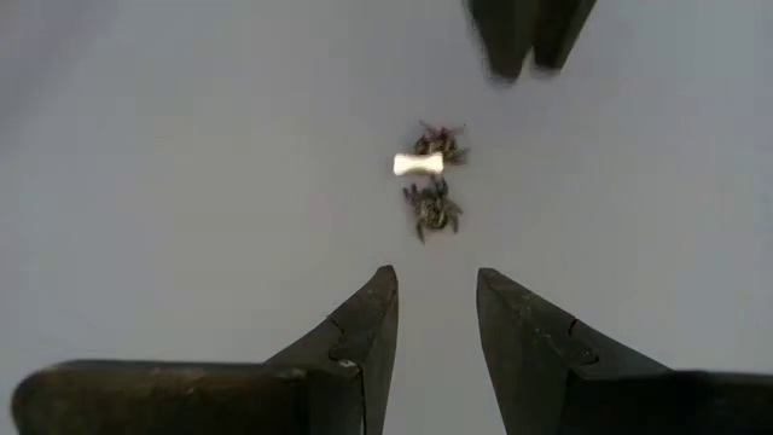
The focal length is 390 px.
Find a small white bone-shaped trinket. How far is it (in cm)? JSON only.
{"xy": [408, 162], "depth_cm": 20.0}
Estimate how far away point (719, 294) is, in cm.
19.5
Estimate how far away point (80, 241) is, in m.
0.187
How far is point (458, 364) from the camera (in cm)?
18.2
